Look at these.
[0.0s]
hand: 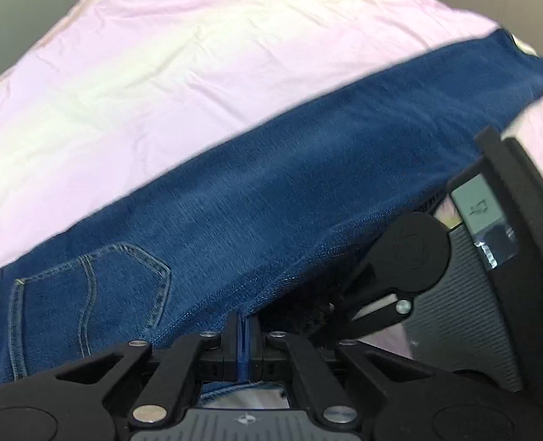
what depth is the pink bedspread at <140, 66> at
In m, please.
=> About 0.446 m
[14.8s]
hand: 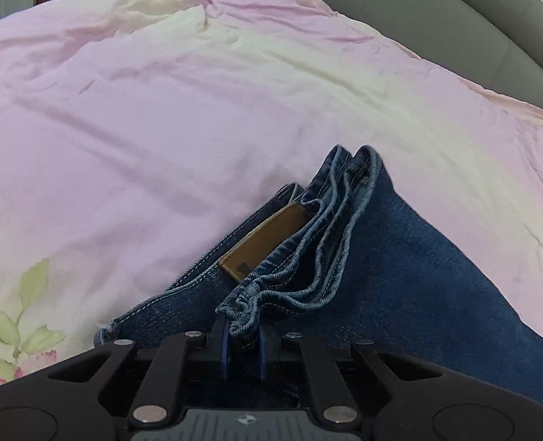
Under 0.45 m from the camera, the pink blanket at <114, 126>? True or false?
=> True
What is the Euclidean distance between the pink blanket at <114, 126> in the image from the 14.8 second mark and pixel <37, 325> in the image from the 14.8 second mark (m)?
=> About 0.157 m
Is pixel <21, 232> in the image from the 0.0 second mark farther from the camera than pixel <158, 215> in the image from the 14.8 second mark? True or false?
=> True
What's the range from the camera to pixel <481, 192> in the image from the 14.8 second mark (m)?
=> About 0.379 m
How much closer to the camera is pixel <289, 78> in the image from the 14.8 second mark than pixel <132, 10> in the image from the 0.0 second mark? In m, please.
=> 0.205 m
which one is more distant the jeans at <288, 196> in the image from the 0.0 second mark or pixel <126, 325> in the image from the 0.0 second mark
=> The jeans at <288, 196> in the image from the 0.0 second mark
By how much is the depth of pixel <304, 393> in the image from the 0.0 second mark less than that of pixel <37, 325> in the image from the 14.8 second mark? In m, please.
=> 0.050 m
